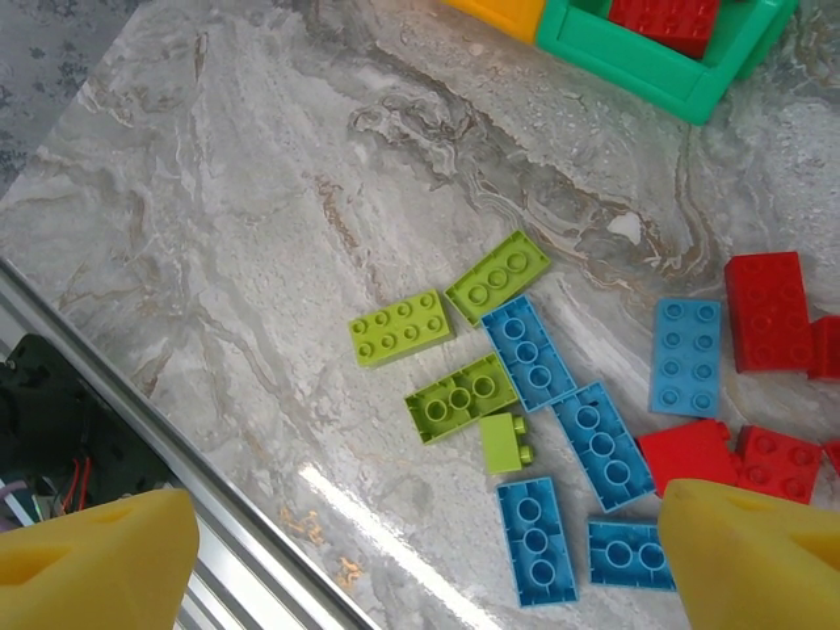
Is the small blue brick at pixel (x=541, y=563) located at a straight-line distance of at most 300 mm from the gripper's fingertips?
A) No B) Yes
B)
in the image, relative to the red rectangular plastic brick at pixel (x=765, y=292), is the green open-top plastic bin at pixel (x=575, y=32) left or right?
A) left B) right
A)
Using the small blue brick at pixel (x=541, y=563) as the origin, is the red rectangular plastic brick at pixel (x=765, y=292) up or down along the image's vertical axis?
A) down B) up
B)
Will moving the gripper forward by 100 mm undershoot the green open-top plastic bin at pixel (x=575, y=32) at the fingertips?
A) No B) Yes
B)
